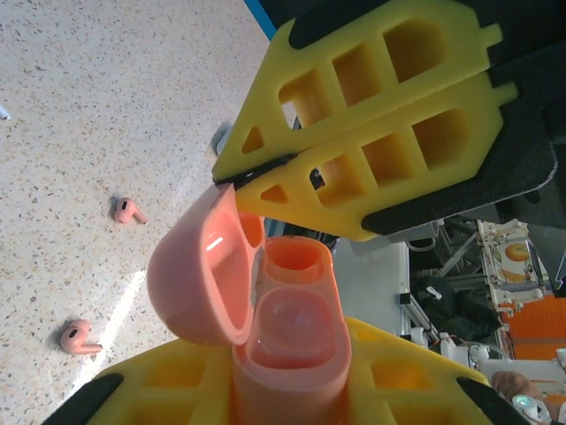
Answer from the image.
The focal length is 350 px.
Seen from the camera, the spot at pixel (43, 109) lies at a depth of 0.271m.
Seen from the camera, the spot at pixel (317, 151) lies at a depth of 0.075m.
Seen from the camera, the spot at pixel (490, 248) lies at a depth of 3.435m.
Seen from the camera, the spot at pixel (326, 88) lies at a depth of 0.071m.
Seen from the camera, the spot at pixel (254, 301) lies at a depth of 0.069m.
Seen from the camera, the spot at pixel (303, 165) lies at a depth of 0.076m.
